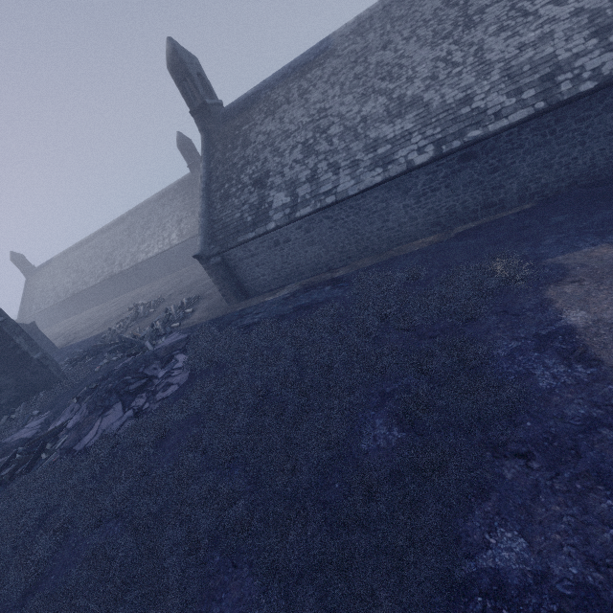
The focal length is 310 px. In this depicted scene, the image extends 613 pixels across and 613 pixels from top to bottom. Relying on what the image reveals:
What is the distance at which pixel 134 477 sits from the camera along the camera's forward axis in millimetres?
7855

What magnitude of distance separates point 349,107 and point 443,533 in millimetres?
14950

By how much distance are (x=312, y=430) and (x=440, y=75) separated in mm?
13439

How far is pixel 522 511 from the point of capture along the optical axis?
158 inches

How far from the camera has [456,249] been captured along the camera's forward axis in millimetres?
10750

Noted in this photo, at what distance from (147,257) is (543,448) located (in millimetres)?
41521

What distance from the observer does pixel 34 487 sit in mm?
9422

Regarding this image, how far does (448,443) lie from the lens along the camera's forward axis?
500cm

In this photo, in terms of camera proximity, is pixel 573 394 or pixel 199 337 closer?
pixel 573 394

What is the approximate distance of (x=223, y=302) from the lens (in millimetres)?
18047

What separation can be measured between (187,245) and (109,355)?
20182 mm

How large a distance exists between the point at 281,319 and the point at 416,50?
12.2 m

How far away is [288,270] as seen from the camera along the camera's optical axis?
50.1 ft

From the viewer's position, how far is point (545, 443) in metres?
4.55

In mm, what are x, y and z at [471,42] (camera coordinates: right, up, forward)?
(6090, 9726, 11297)

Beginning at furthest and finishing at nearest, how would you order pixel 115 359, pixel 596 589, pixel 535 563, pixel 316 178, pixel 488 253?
pixel 115 359
pixel 316 178
pixel 488 253
pixel 535 563
pixel 596 589

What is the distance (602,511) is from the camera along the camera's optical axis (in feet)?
12.1

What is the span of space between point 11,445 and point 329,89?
21.2 metres

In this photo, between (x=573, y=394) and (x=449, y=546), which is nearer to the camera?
(x=449, y=546)

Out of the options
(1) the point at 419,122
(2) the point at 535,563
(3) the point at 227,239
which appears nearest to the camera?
(2) the point at 535,563

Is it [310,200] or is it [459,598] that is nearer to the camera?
[459,598]

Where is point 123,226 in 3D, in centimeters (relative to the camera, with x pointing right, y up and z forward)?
(-2560, 1116, 4278)

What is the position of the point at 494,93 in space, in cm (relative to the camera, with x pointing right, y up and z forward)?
(643, 728, 1047)
